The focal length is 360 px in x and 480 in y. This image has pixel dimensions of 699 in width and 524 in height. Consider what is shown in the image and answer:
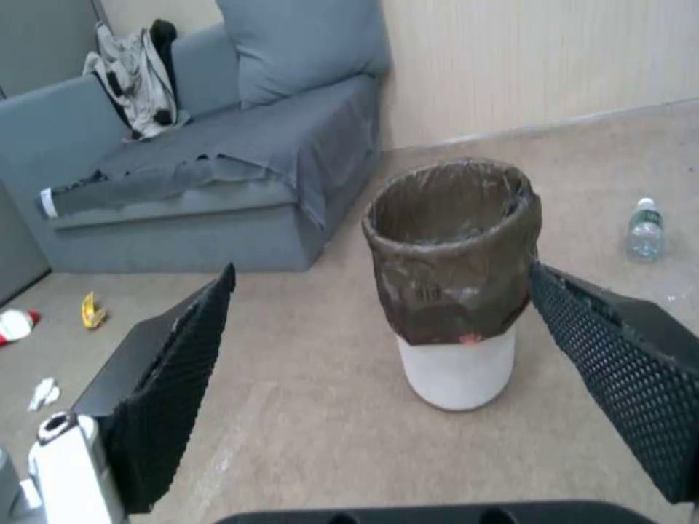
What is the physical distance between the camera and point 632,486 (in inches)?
17.66

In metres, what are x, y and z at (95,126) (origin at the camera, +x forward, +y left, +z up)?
(1.703, 1.231, 0.505)

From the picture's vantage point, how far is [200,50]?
1631mm

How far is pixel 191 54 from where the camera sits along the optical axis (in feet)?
5.44

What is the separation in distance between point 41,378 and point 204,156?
0.66 metres

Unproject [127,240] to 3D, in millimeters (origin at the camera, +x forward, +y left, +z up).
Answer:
(1331, 838, 73)

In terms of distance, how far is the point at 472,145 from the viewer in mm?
1491

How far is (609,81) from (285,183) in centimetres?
124.4

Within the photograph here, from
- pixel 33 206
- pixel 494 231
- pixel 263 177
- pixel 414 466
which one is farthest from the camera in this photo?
pixel 33 206

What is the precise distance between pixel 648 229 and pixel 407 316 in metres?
0.58

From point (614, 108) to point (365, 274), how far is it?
1128mm

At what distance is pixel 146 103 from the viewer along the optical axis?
1.75 meters

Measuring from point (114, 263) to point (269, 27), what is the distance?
950 millimetres

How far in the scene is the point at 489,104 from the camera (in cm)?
147.6

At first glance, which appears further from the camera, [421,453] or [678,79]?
[678,79]

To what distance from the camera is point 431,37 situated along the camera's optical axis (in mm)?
1433

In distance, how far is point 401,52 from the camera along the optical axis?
149.1 centimetres

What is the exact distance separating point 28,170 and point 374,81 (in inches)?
58.42

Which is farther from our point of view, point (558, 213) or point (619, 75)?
point (619, 75)

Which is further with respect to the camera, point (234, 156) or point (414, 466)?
point (234, 156)

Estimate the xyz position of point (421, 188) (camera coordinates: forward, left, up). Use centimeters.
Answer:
(63.7, -12.7, 10.4)

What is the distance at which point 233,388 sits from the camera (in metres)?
0.77

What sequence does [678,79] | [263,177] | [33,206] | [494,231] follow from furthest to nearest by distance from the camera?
[33,206] → [678,79] → [263,177] → [494,231]
